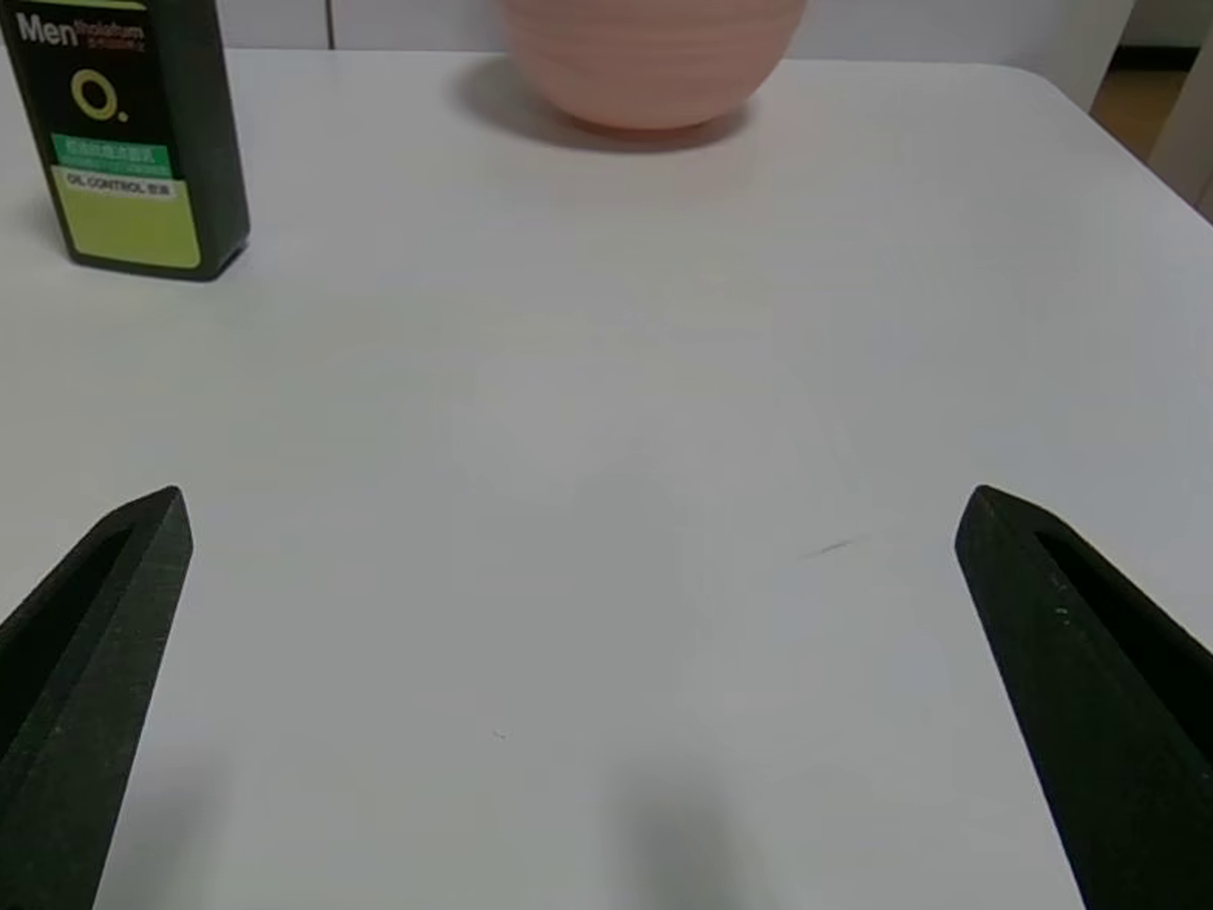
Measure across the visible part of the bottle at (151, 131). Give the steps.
Physical size ≈ 6.9 cm
Opposite edges: (37, 151), (234, 118)
Size in pixels = sqrt((234 - 37)^2 + (151 - 118)^2) = 200 px
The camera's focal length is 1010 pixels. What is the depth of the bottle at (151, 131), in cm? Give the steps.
Distance from the camera = focal length * physical size / size in pixels = 1010 * 6.9 / 200 = 34.8 cm
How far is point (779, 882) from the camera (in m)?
0.195
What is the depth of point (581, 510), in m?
0.275
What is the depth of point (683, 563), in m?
0.260
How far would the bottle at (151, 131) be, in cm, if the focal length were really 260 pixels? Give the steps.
Distance from the camera = focal length * physical size / size in pixels = 260 * 6.9 / 200 = 9.0 cm
